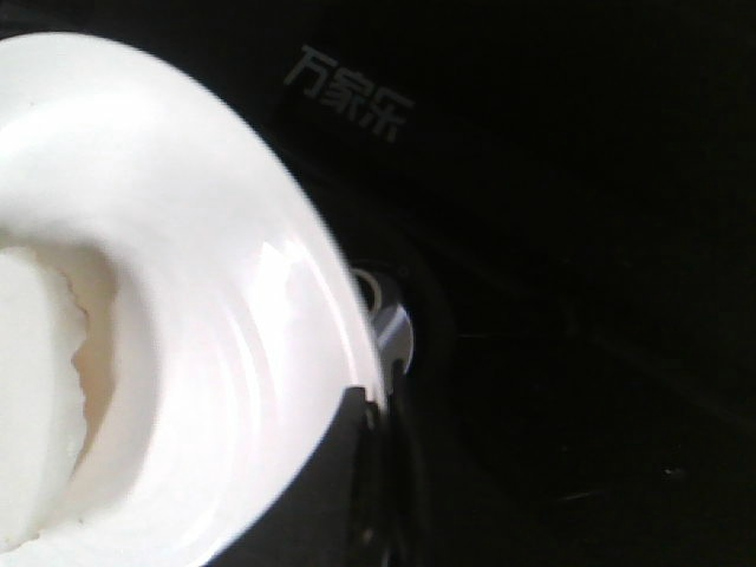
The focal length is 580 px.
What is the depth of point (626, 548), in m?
0.163
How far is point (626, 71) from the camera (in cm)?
17.4
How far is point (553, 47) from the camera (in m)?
0.179
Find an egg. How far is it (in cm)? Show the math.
Pixel: (43, 325)
Endpoints: (43, 265), (43, 522)
Apparent size = 522 - 265 = 257 px
True size: about 6.9 cm
Distance = focal length * true size / apparent size = 580 * 6.9 / 257 = 15.6 cm
